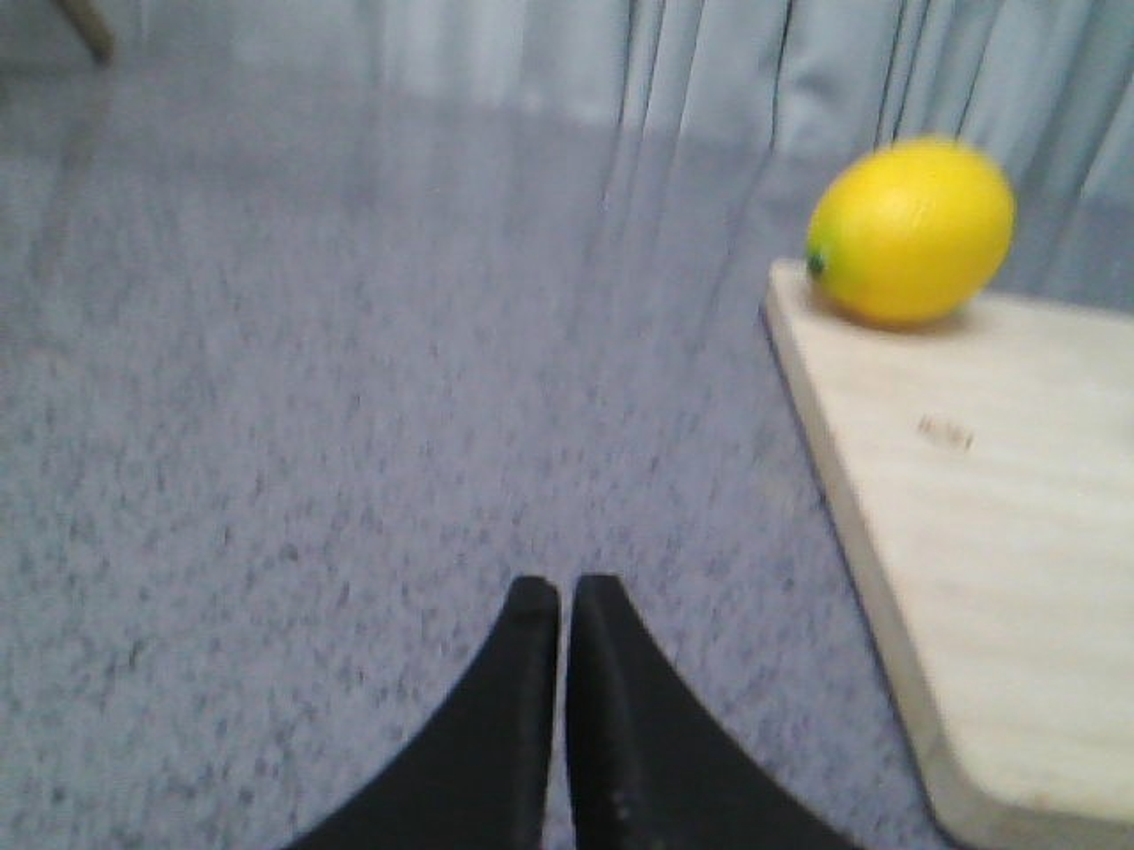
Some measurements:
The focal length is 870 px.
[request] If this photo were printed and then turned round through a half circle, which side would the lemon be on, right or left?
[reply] Left
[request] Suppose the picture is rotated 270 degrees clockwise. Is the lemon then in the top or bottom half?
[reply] Top
